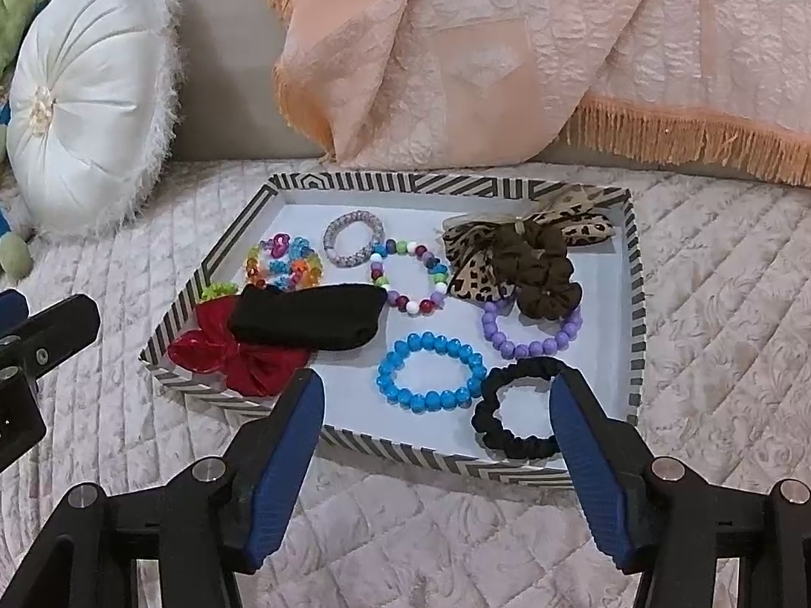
| nearer item, the white round fluffy cushion vs the red bow @ [254, 370] | The red bow. |
| the brown scrunchie @ [547, 293] width, estimated | 1.9 inches. |
| range to the black scrunchie @ [543, 366] | 10.1 inches. |
